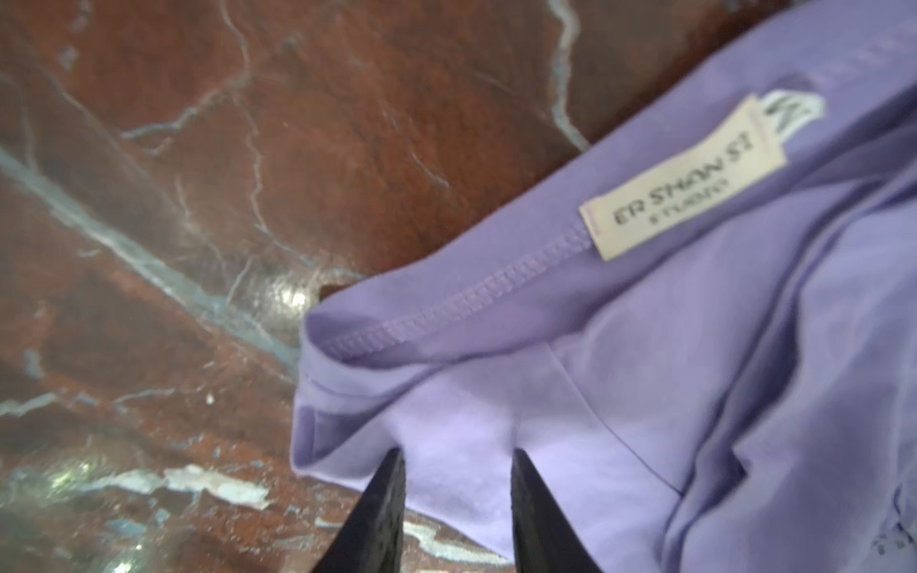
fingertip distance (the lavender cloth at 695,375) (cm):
7.5
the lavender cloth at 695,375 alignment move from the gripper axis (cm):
right by 7.0, up by 2.4
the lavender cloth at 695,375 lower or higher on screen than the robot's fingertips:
higher
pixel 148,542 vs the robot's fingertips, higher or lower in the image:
lower
